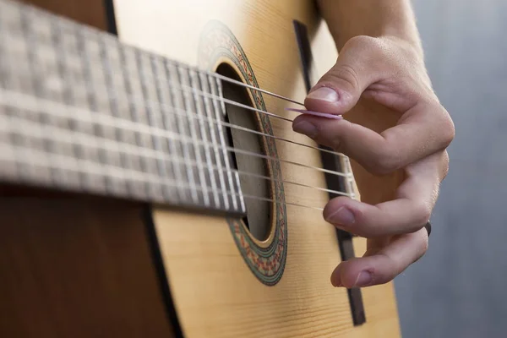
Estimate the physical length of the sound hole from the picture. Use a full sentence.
Lengthwise, the sound hole comes in at around 8.3 cm.
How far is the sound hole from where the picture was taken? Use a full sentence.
The range from the camera to the sound hole is 48.7 cm.
